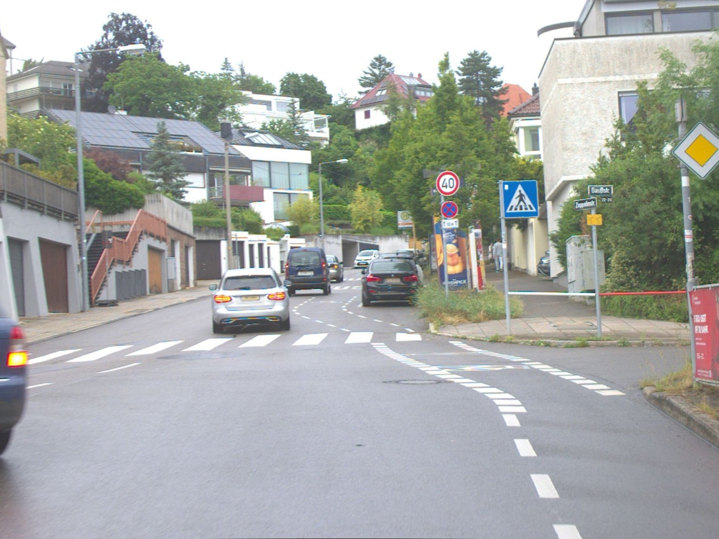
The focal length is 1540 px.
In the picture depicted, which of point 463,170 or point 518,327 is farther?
point 463,170

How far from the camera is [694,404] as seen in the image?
1431 cm

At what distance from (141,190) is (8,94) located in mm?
10298

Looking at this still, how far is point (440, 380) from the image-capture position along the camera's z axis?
18552 millimetres

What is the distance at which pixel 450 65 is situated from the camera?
5538 centimetres

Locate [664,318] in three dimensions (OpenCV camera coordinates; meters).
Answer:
(6.56, 1.05, 33.27)

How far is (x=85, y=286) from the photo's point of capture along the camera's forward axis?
51083 mm

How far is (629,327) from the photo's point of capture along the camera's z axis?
31631mm

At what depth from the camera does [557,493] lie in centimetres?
975

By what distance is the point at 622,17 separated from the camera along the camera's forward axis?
4808 centimetres

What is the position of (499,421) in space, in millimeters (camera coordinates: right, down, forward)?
(1276, 1377, 14084)

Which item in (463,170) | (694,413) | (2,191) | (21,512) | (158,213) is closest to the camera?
(21,512)

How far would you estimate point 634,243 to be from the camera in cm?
3460

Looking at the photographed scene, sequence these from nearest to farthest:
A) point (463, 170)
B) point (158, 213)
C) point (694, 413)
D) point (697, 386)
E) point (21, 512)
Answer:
point (21, 512), point (694, 413), point (697, 386), point (463, 170), point (158, 213)

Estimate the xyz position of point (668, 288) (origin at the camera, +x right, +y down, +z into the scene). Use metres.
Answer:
(6.93, 0.43, 34.65)

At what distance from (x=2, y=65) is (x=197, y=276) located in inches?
676

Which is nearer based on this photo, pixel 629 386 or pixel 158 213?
pixel 629 386

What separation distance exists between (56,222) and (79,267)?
3.81 meters

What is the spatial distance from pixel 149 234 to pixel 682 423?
1938 inches

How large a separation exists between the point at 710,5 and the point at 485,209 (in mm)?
12798

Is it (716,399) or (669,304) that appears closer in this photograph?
(716,399)

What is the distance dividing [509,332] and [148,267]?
107ft

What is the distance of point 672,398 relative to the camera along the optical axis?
49.0 feet
